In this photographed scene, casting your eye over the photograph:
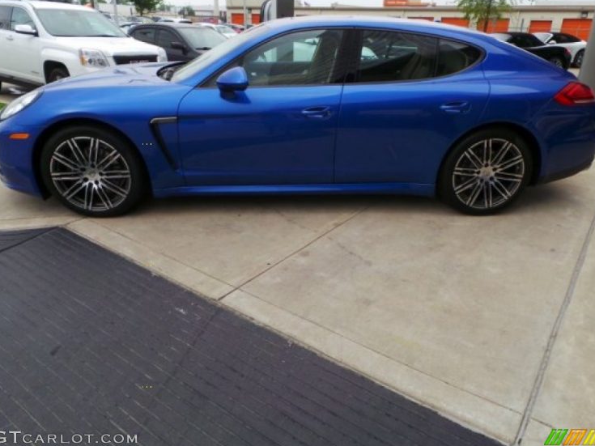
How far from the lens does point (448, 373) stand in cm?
221

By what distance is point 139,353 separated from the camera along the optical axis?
2299 millimetres

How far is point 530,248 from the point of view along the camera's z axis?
3.34 meters

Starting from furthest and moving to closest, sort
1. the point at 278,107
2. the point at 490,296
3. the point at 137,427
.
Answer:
the point at 278,107 → the point at 490,296 → the point at 137,427

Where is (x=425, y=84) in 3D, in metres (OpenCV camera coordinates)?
(0.95, -1.03, 3.48)

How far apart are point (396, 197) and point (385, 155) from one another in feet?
2.32

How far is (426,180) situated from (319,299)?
1535 millimetres

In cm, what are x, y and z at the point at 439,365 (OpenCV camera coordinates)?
(69, 69, 225)

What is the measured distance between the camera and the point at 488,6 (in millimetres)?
24242

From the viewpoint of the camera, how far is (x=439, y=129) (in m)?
3.51

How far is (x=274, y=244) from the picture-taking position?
11.0ft

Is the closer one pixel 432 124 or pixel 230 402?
pixel 230 402

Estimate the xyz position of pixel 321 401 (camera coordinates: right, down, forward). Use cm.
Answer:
(11, 78, 206)

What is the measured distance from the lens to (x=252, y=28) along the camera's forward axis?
392cm

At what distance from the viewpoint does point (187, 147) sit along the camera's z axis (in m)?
3.46

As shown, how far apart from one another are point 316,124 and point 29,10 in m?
7.02

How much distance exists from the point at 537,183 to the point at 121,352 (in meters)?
3.33

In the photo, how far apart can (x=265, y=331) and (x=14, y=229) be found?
2.26 meters

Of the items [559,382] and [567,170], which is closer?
[559,382]

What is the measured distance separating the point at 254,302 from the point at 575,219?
2793mm

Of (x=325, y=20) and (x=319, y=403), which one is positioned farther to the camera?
(x=325, y=20)

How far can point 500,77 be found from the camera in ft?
11.6

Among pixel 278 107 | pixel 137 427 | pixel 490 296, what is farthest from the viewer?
pixel 278 107
